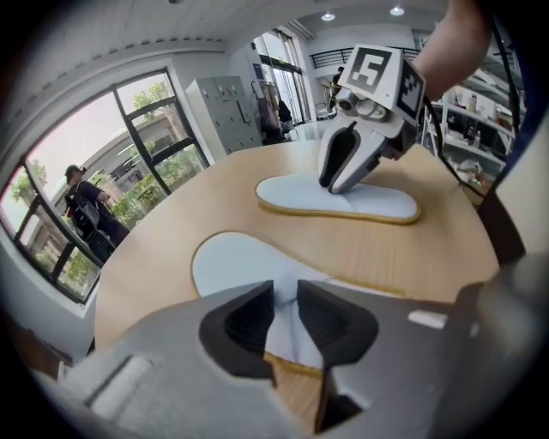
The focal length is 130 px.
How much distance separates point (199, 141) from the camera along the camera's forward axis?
186.3 cm

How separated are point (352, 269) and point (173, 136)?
2.710 metres

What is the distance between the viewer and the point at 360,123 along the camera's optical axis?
121mm

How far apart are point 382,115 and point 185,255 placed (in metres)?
0.319

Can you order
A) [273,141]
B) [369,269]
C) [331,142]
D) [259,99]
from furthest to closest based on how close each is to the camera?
1. [273,141]
2. [259,99]
3. [331,142]
4. [369,269]

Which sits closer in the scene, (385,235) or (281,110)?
(385,235)

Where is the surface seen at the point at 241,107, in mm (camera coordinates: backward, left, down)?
(-1715, 614, -1819)

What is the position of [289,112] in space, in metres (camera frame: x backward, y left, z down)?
(-2.921, -0.296, -2.825)

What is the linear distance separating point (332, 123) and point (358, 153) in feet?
0.222

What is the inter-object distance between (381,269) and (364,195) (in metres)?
0.110

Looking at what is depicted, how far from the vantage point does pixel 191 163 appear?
1.993 metres

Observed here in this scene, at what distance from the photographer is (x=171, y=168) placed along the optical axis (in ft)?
5.609

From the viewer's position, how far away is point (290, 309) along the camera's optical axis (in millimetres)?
100

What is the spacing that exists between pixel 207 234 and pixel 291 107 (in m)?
5.544

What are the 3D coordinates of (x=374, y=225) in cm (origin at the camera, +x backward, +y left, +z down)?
(-12.9, -11.1, 1.0)

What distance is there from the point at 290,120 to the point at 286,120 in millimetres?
128

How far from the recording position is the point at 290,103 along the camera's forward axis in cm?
380.9

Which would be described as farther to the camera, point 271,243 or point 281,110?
point 281,110

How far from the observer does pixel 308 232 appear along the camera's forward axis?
0.150 metres

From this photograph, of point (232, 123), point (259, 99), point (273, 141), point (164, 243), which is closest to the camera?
point (164, 243)

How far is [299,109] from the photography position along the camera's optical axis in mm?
4301

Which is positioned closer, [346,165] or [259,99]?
[346,165]

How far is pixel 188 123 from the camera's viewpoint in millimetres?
1641
